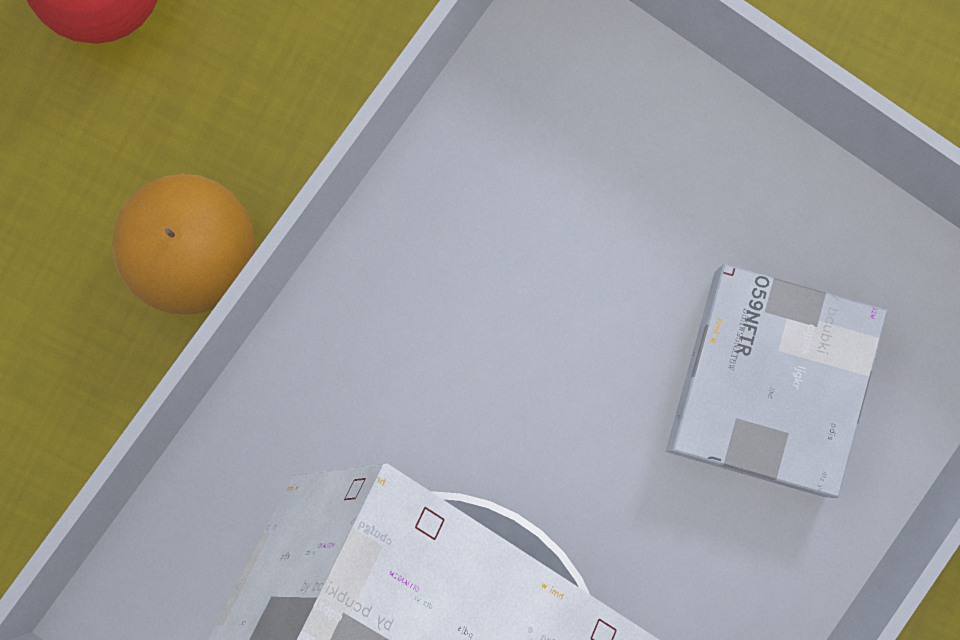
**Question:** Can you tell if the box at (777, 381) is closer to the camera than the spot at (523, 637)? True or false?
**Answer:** false

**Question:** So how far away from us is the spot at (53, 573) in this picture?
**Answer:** 677 mm

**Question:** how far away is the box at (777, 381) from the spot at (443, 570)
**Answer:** 207 mm

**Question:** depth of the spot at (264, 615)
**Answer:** 564 mm

